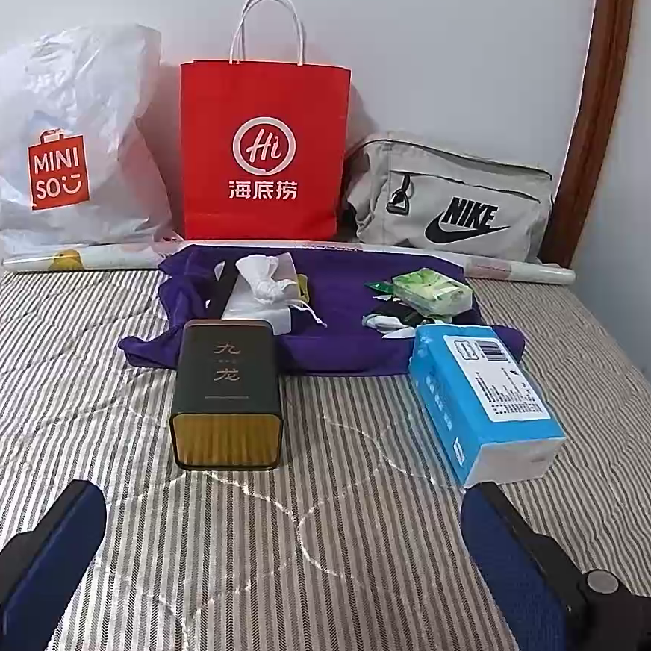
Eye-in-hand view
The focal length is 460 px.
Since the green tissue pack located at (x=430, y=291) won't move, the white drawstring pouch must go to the right in the image to meet it.
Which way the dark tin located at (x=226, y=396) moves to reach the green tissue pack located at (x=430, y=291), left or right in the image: right.
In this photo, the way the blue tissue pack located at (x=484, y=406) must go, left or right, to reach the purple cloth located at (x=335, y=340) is left.
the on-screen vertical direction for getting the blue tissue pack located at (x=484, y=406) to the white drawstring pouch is up
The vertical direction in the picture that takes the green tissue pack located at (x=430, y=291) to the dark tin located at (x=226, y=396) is down.
